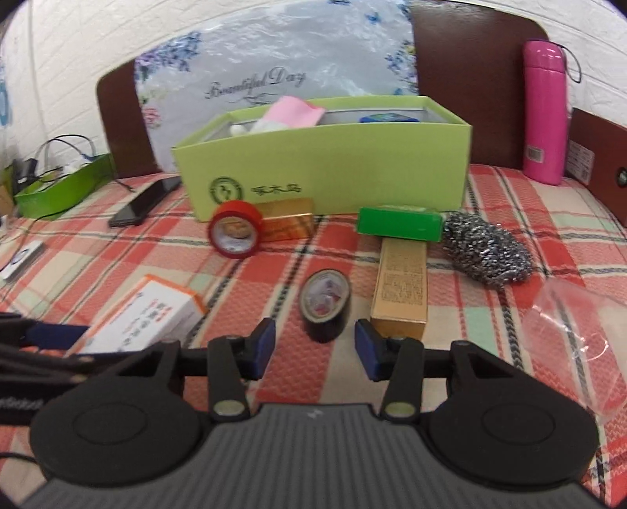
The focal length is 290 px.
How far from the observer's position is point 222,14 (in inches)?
13.21

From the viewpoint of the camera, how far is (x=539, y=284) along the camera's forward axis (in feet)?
0.568

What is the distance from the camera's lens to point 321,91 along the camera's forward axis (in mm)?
368

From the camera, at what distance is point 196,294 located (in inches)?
7.23

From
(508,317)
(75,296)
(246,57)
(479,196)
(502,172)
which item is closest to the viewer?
(508,317)

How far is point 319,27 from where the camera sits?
31.1 cm

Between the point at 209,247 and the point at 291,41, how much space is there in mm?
309

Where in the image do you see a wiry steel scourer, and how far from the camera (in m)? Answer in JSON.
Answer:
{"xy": [486, 251], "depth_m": 0.168}

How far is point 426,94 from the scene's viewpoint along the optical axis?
0.332 meters

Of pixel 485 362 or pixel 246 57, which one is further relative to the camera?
pixel 246 57

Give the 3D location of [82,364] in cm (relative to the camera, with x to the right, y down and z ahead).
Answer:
(-10.3, 5.0, 9.2)

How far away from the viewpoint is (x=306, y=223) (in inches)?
9.66

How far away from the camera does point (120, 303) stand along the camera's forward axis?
0.179m

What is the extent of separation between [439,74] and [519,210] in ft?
0.692

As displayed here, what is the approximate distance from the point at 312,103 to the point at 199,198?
195mm

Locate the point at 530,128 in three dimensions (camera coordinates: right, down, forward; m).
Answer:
(0.285, -0.165, 0.279)

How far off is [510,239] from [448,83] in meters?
0.269

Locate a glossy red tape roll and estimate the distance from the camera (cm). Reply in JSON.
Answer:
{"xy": [235, 235], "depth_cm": 23.4}

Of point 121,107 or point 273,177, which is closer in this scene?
point 273,177

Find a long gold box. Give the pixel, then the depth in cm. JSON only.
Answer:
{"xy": [402, 286], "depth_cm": 16.4}
